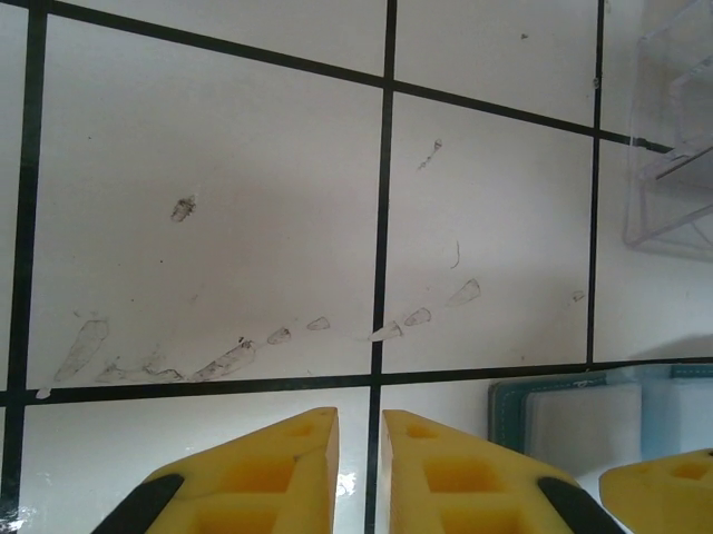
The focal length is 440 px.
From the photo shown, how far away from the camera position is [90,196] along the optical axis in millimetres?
116

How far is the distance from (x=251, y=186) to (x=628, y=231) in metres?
0.17

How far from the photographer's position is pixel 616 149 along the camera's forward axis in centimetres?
19.2

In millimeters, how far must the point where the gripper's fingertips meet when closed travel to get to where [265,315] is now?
53

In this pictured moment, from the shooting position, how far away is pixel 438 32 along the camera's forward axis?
0.515ft

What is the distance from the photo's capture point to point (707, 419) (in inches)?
7.31

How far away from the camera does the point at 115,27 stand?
118 mm

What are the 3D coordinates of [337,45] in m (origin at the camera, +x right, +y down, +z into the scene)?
(-0.006, -0.073, 0.142)

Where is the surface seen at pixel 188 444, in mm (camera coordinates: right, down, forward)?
(-47, 50, 125)

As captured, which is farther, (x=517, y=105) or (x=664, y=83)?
(x=664, y=83)

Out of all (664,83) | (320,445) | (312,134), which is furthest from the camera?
(664,83)

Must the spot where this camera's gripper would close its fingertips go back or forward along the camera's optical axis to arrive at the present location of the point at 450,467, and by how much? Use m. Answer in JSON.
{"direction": "back", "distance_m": 0.024}

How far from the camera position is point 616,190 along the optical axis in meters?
0.19

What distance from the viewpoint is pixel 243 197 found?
13.1 cm

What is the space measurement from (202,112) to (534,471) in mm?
120

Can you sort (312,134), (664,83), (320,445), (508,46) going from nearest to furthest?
(320,445)
(312,134)
(508,46)
(664,83)

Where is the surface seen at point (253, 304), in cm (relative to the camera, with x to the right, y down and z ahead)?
(-3.0, 1.0, 13.2)

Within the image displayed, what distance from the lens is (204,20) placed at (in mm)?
127

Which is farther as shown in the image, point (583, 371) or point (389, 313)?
point (583, 371)

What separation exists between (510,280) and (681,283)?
104 millimetres

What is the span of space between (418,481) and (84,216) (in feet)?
0.35

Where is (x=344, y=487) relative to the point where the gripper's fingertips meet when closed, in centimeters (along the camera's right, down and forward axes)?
(-0.5, 3.7, 5.0)

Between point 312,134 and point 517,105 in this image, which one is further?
point 517,105

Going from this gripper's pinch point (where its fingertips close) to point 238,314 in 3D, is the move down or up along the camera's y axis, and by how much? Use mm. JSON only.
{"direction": "up", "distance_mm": 21}

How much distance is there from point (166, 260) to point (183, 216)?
0.01 metres

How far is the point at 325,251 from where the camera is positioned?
141 millimetres

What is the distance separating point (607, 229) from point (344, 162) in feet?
0.40
